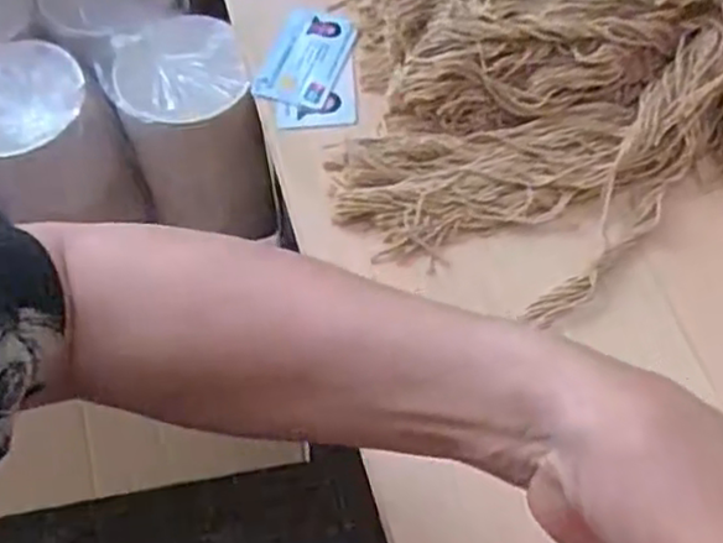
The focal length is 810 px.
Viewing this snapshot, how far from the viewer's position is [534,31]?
1.698 ft

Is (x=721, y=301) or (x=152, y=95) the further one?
(x=152, y=95)

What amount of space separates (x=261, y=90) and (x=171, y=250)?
10.58 inches

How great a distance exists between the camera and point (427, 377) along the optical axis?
26.7 centimetres

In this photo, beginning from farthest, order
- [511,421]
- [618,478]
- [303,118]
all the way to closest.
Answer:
[303,118] → [511,421] → [618,478]

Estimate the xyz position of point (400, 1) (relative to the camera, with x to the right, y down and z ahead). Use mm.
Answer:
(27, -190, 563)

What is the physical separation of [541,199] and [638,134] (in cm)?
7.2

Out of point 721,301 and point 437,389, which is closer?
point 437,389

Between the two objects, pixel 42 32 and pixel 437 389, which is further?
pixel 42 32

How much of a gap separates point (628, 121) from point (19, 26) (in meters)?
0.792

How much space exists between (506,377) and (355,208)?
27.0 centimetres

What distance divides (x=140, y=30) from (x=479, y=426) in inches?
34.17

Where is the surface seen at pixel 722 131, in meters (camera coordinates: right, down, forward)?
(0.229, -0.090, 0.518)

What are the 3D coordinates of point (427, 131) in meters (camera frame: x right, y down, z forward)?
(0.044, -0.094, 0.536)

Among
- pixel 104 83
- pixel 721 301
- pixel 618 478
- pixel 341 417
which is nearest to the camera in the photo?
pixel 618 478

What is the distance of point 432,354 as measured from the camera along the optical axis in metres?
0.267

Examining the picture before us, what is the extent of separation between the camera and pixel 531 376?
25.2 cm

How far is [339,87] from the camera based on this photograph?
1.859 ft

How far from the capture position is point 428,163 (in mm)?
519

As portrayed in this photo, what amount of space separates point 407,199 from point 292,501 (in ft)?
1.241

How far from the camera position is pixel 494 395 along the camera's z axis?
0.258 metres

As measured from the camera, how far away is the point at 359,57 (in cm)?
58.5

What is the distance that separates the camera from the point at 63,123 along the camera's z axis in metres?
0.907
